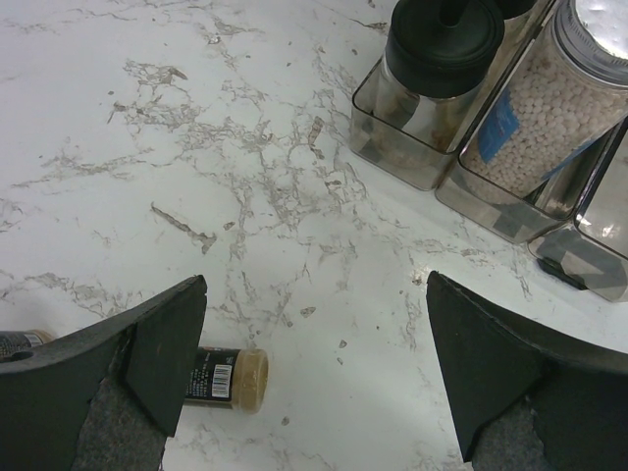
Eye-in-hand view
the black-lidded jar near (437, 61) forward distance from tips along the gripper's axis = 11.8 centimetres
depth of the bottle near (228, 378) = 23.3 centimetres
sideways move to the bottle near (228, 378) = left 5.4 centimetres
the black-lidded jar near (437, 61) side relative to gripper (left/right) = right
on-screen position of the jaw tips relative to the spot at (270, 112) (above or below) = below
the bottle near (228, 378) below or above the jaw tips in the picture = below
